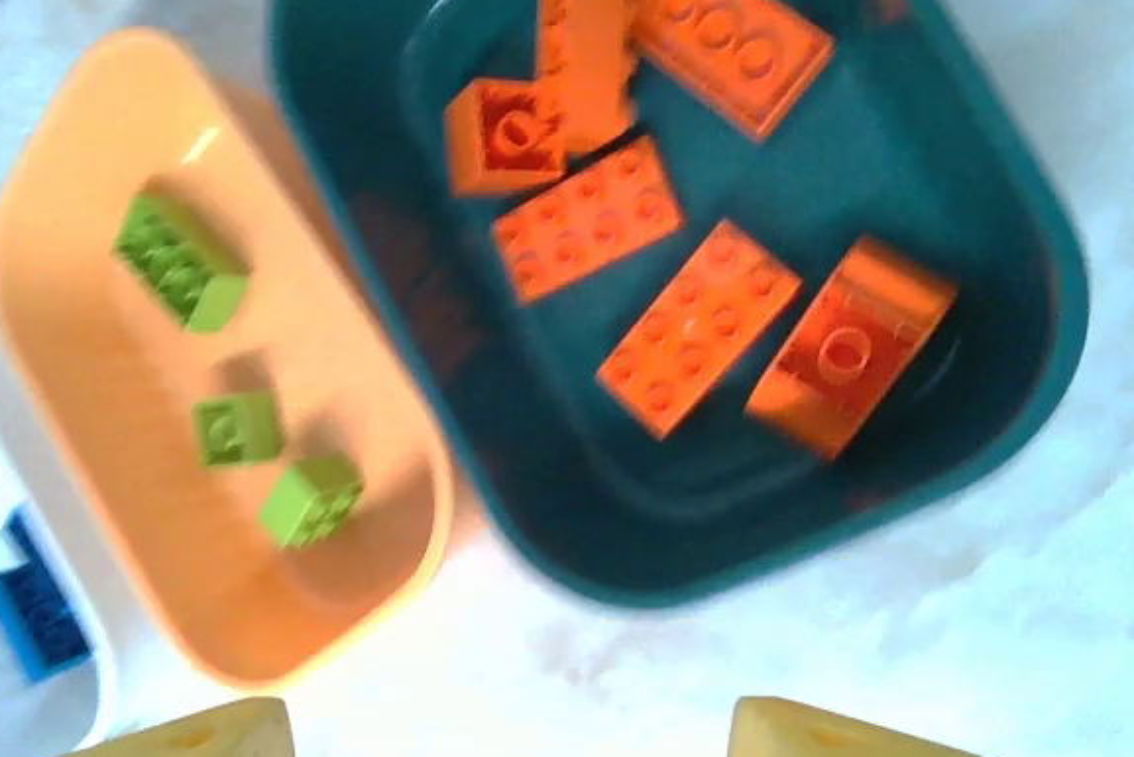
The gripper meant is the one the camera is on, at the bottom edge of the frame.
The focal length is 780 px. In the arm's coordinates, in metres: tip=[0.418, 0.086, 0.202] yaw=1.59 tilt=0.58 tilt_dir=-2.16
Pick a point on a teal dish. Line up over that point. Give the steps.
Teal dish: at (977, 179)
Going straight down, the gripper lands at: (769, 485)
Error right in the picture ≈ 0.052 m
Error up in the picture ≈ 0.088 m
Picture right, in the arm's axes = (cos(yaw), sin(yaw)) = (cos(1.59), sin(1.59)) = (-0.019, 1.000)
Picture up, in the arm's axes = (-sin(yaw), cos(yaw)) = (-1.000, -0.019)
Move = error right · picture right + error up · picture up = 0.052 · (-0.019, 1.000) + 0.088 · (-1.000, -0.019) = (-0.089, 0.050) m
Goal = tip + move = (0.418, 0.086) + (-0.089, 0.050) = (0.329, 0.136) m
Length of the move = √((-0.089)² + 0.050²) = 0.102 m
Lined up before the move (within 0.02 m)? 0.102 ≥ 0.02, so no
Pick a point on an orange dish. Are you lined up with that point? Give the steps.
Orange dish: at (93, 415)
Going straight down, the gripper lands at: (769, 485)
Error right in the picture ≈ -0.286 m
Error up in the picture ≈ 0.014 m
Picture right, in the arm's axes = (cos(yaw), sin(yaw)) = (cos(1.59), sin(1.59)) = (-0.019, 1.000)
Picture up, in the arm's axes = (-sin(yaw), cos(yaw)) = (-1.000, -0.019)
Move = error right · picture right + error up · picture up = -0.286 · (-0.019, 1.000) + 0.014 · (-1.000, -0.019) = (-0.009, -0.286) m
Goal = tip + move = (0.418, 0.086) + (-0.009, -0.286) = (0.409, -0.200) m
Length of the move = √((-0.009)² + (-0.286)²) = 0.286 m
Lined up (within 0.02 m)? 0.286 ≥ 0.02, so no
